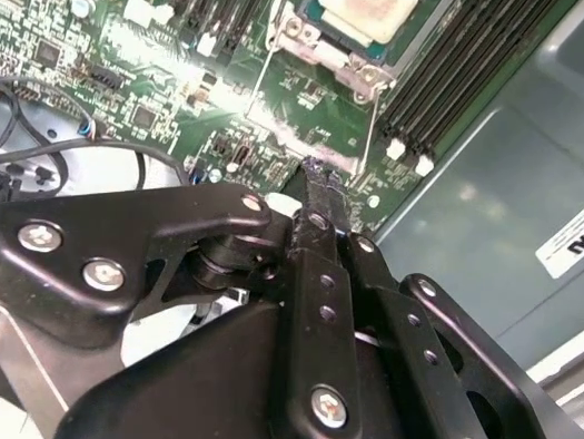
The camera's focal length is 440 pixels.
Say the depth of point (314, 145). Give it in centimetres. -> Looks like 26.1cm.
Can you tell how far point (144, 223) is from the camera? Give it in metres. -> Its depth is about 0.085m.
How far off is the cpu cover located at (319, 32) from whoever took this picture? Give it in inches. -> I'd estimate 8.7in.
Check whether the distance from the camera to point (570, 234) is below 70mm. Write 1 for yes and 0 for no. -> 0
